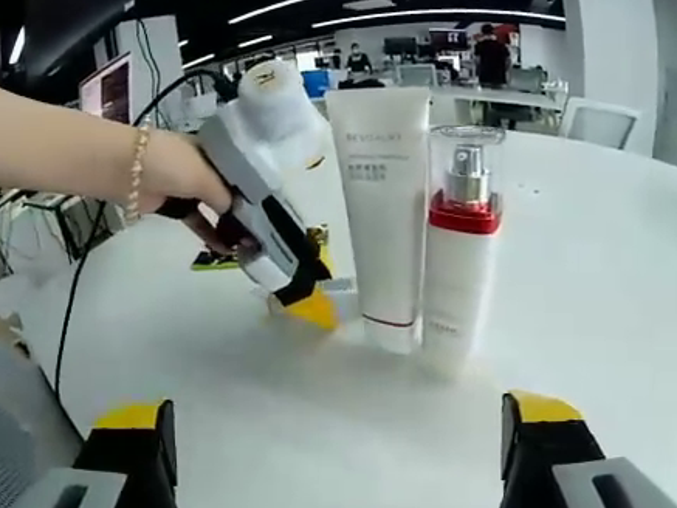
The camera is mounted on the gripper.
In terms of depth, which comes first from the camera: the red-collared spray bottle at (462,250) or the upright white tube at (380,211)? the red-collared spray bottle
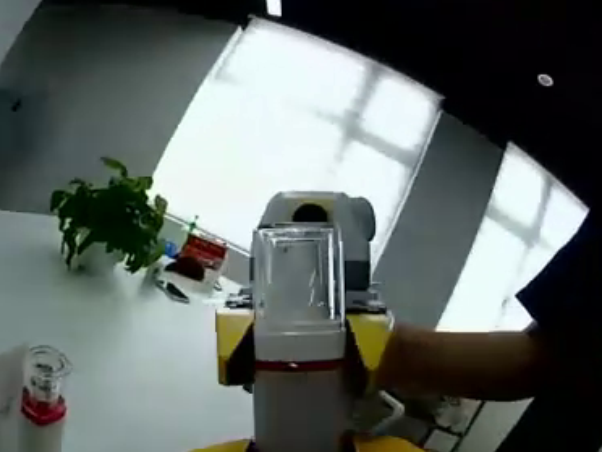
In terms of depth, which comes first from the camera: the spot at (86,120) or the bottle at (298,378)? the bottle at (298,378)
